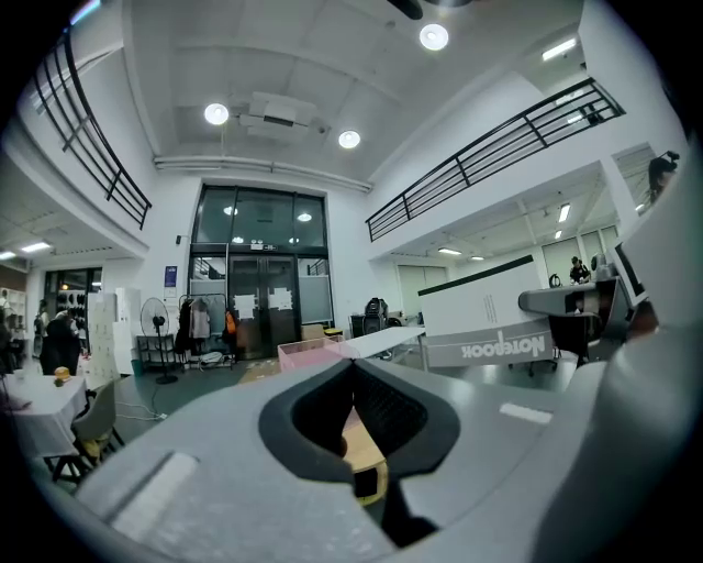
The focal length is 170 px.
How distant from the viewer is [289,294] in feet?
12.796

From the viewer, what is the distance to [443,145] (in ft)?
8.873

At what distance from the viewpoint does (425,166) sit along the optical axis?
3.164m

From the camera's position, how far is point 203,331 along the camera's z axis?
101.15 inches

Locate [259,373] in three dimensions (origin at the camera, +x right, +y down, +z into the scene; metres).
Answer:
(-1.610, 1.691, 2.518)

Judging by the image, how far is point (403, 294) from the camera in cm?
520.1

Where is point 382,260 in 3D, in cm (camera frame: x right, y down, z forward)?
(103.8, -60.0, 508.7)

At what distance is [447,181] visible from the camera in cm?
271.2

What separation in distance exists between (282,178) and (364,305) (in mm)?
4157

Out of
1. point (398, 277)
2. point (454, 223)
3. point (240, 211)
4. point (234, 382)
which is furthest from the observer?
point (398, 277)

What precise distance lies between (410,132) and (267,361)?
254.46 inches

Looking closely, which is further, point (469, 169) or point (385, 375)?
point (469, 169)

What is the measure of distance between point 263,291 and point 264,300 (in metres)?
0.208

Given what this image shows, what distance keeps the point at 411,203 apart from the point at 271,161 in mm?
3688

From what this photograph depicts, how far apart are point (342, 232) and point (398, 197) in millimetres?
1781

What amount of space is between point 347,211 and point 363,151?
181.9 centimetres

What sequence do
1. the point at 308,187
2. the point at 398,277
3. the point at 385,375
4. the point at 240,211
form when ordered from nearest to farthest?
the point at 385,375, the point at 240,211, the point at 308,187, the point at 398,277

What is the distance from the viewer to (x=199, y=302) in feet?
8.522

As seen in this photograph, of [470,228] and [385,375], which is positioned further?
[470,228]

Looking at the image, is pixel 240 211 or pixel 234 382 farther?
pixel 240 211

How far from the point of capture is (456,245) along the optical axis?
428.3cm

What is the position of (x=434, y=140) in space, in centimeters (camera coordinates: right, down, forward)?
(195.0, -320.1, 288.3)

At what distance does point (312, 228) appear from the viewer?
4505 millimetres
